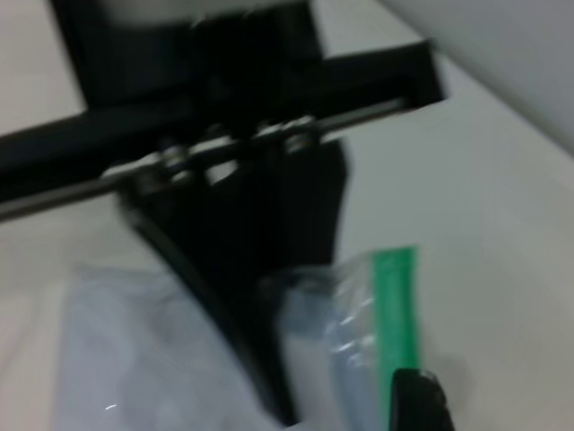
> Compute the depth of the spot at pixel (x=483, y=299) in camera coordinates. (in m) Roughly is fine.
0.35 m
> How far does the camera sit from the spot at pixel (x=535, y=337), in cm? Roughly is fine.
33 cm
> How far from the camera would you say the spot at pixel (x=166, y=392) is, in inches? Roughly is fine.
13 in
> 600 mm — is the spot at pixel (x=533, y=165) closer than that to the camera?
yes
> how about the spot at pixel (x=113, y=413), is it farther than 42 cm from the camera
no
